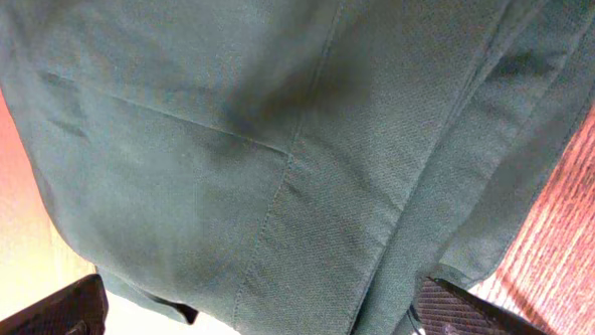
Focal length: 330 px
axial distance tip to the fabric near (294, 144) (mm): 31
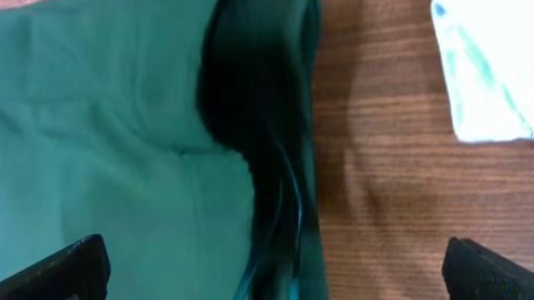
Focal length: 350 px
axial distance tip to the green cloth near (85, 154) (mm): 92
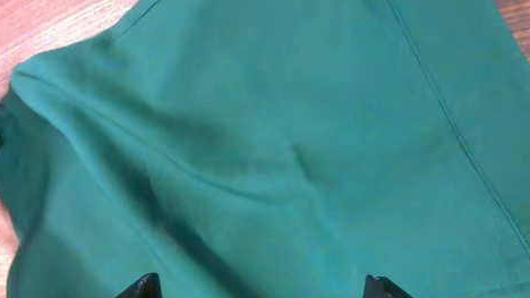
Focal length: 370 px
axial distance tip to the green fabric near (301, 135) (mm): 141
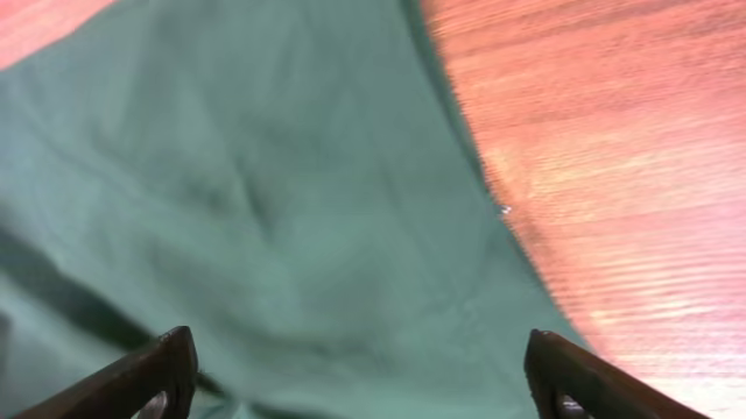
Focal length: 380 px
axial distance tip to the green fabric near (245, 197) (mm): 150
